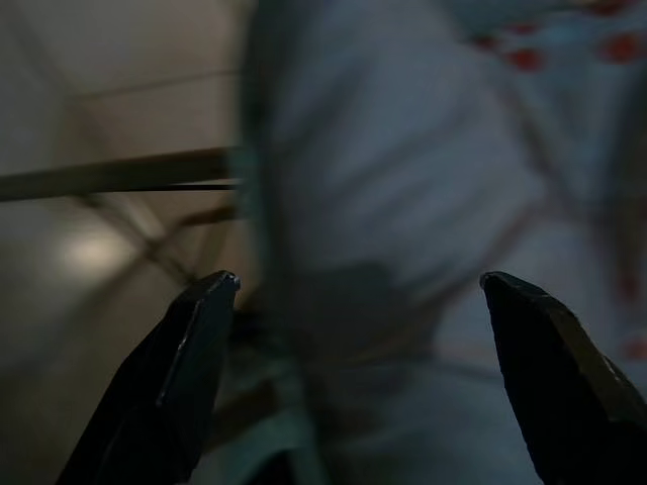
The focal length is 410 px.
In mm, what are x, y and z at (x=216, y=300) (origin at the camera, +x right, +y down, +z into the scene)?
(-26, 14, 96)

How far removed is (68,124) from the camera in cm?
84.2

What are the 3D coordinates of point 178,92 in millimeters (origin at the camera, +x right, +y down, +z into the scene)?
(-320, -324, 882)

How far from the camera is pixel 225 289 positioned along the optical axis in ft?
0.340

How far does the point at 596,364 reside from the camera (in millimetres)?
72

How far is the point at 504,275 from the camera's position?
10.7 cm

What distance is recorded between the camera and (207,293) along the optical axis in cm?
9.1

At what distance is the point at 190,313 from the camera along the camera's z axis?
0.083m

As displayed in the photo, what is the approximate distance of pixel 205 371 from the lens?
0.287 ft

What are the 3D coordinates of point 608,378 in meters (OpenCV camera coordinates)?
(0.048, 0.023, 0.070)

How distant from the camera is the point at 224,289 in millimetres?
104

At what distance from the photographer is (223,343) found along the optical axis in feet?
0.333
